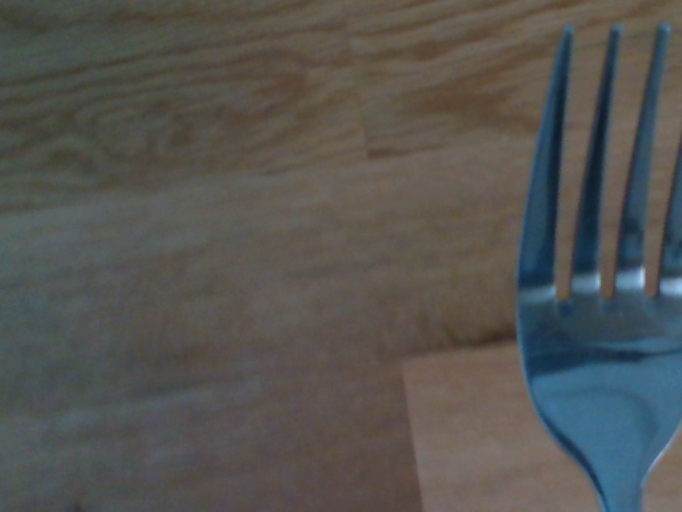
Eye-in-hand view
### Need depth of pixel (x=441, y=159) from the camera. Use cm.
22.8cm.

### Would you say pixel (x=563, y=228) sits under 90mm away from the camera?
No.

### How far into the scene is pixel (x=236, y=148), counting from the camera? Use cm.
23.2cm.

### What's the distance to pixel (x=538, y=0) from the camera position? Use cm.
22.7cm.

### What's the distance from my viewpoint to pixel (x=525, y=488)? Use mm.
226mm.

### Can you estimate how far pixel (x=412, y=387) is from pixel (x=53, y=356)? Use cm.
8.6cm.

